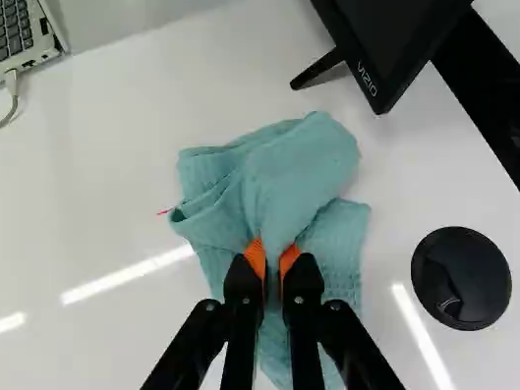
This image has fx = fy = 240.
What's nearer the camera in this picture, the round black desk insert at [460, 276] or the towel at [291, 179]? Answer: the towel
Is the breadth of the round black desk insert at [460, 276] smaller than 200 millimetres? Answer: yes
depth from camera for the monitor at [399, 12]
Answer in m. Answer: 0.141 metres
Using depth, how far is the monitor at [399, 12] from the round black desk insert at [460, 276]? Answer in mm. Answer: 213 millimetres
